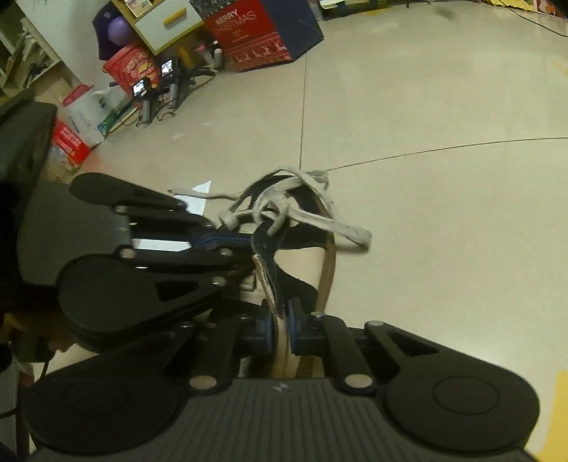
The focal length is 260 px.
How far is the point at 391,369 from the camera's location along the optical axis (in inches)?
2.47

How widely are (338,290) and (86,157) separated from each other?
176.7cm

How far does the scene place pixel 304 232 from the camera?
0.193 m

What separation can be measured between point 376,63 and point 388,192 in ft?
1.116

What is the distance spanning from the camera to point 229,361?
0.067m

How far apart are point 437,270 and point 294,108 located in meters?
0.347

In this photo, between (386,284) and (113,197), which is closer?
(113,197)

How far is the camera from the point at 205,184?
387 mm

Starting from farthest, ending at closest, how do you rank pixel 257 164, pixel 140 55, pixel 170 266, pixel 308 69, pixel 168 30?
pixel 140 55, pixel 168 30, pixel 308 69, pixel 257 164, pixel 170 266

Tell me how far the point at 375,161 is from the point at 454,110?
15.0 cm

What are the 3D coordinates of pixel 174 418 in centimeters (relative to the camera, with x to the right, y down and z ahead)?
(-2.2, 3.7, 4.2)

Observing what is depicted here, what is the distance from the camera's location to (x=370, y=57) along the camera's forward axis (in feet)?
1.390

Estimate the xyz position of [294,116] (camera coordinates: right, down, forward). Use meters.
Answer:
(0.025, -0.201, 0.392)

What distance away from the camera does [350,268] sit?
21.8 centimetres

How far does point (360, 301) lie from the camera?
0.199m

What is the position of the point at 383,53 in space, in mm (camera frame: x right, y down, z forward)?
(216, -390, 415)

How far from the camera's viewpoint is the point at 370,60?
0.414 m

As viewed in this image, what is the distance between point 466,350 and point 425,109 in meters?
0.296

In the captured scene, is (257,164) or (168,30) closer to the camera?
(257,164)

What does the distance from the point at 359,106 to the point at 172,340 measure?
37.8 cm

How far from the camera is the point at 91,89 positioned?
1.086m

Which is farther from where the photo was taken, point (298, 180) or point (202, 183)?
point (202, 183)

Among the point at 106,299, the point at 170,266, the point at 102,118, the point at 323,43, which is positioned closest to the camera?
the point at 106,299
